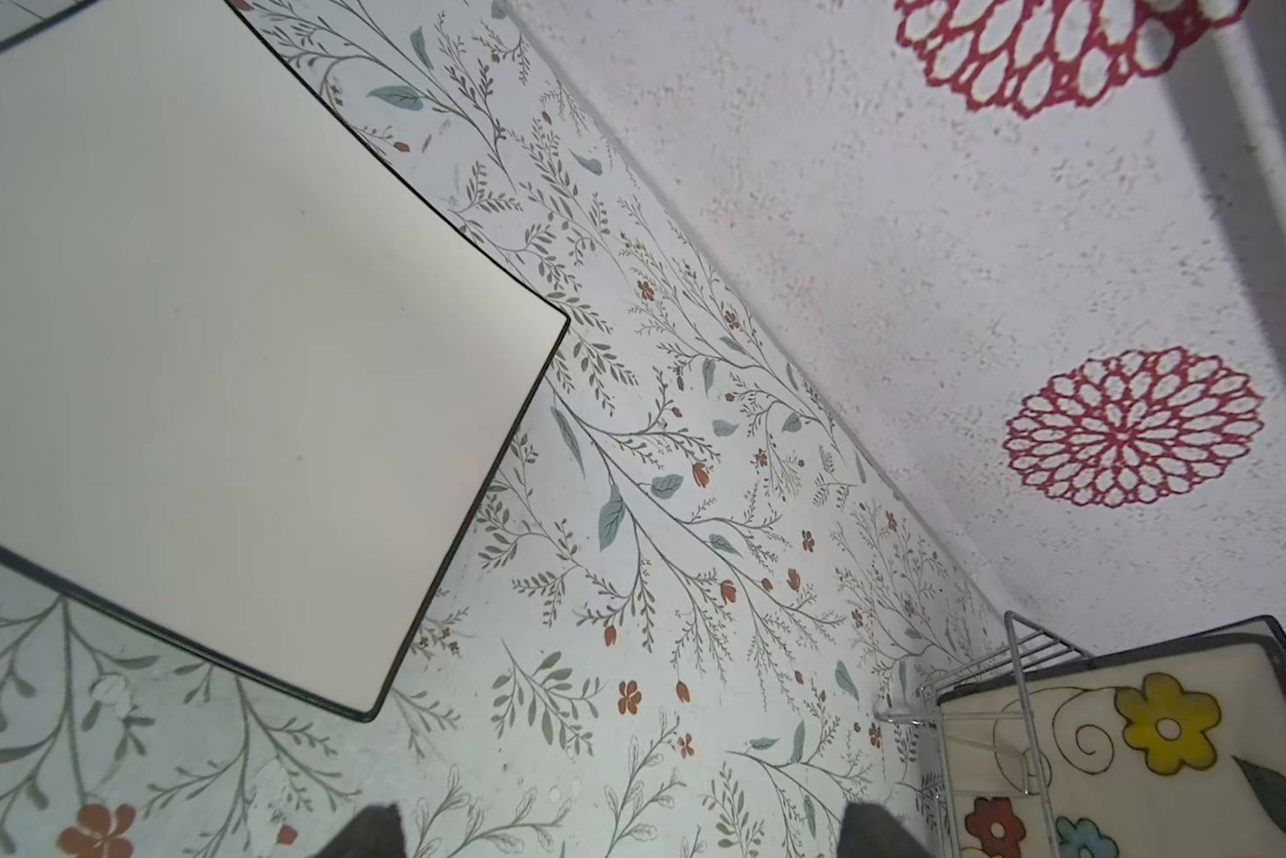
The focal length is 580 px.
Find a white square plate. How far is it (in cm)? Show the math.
Pixel: (151, 329)
Edge pixels: (1, 561), (263, 37)
Span in the image = sqrt((263 - 1)^2 + (561 - 37)^2) = 586 px
Actual span: about 22.5 cm
Distance = focal length * actual span / span in the image = 580 * 22.5 / 586 = 22.3 cm
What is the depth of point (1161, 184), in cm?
38.4
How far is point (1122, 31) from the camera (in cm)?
34.1
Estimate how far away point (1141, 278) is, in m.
0.424
